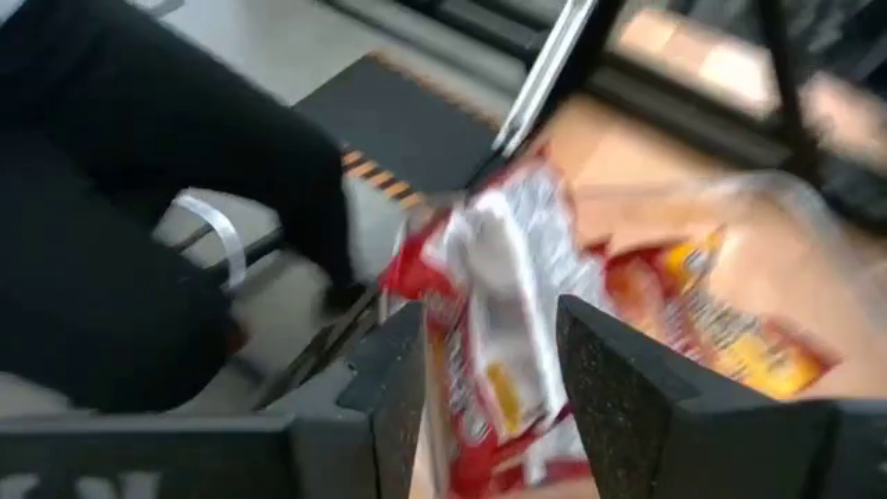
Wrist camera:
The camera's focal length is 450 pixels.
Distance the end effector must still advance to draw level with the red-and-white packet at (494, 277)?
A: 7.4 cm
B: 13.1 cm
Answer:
A
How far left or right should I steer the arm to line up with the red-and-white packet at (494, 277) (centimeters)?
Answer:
1.0 cm right
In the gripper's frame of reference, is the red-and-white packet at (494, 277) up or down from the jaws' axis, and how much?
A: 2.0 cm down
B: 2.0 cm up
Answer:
A
